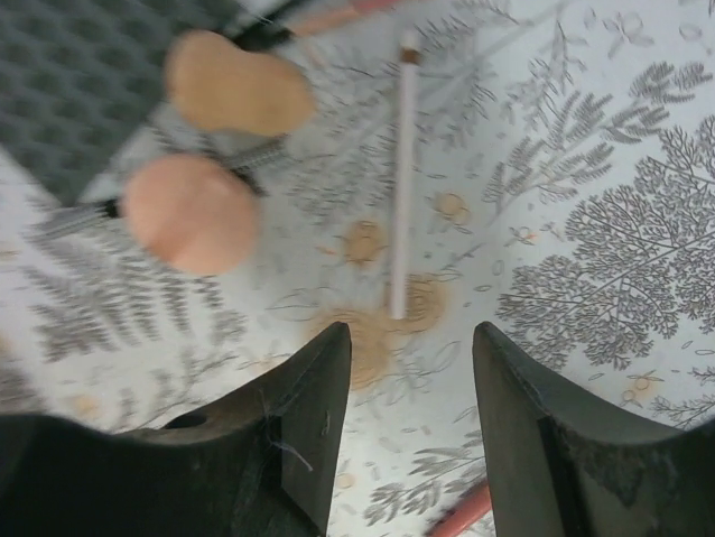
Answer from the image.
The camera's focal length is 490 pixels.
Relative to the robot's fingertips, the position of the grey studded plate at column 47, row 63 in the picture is higher.
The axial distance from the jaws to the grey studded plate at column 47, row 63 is 4.9 inches.
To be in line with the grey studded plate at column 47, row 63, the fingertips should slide 6.4 inches left.
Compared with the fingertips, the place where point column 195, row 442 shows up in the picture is lower.
